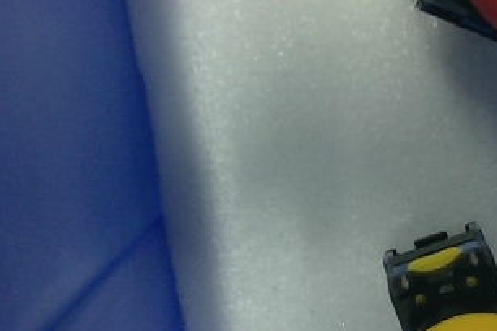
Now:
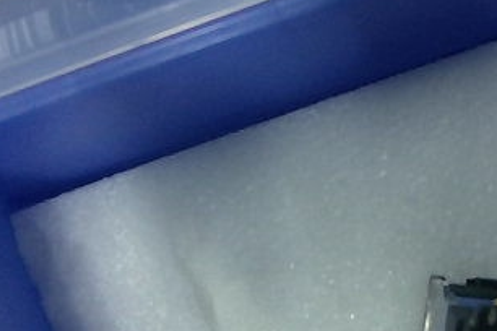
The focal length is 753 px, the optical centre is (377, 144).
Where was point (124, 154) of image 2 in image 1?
out of view
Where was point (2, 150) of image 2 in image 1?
out of view
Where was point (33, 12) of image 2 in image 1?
out of view
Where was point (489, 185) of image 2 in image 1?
out of view
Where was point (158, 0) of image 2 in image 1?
out of view
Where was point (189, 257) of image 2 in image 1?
out of view
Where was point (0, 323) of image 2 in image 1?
out of view
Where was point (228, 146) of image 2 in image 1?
out of view
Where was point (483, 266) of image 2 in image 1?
out of view
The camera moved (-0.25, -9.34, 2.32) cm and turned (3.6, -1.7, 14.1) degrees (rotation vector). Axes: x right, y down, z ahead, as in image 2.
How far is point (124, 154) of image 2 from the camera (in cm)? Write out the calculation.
Same point in image 1: out of view, so can't triangulate
Depth by eye ≈ 18.5 cm
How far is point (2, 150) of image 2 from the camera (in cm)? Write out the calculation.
Same point in image 1: out of view, so can't triangulate
Depth by eye ≈ 16.3 cm
